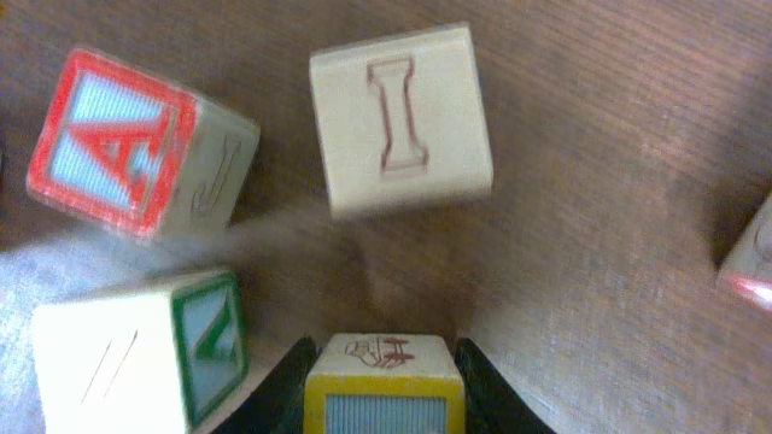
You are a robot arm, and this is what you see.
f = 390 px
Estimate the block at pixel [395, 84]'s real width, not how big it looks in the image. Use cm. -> The block at pixel [395, 84]: about 3 centimetres.
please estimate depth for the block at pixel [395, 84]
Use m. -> Somewhere near 0.07 metres.
